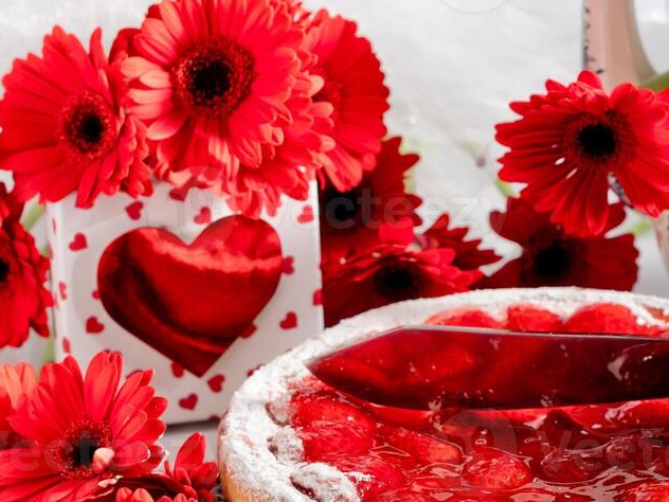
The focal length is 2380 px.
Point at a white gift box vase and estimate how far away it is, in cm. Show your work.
Location: (184, 288)
Opposite edges: (50, 282), (318, 298)
Size in the image = √((318 − 50)² + (298 − 282)²) = 268 px
Real size ≈ 11.1 cm
Depth = focal length × real size / size in the image = 2380 × 11.1 / 268 = 98.6 cm
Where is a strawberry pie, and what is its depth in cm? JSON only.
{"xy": [539, 489], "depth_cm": 87.9}
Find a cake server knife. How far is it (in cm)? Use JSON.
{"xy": [638, 370], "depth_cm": 91.9}
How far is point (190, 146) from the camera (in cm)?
93.9
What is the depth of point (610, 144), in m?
0.944
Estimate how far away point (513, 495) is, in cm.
87.4
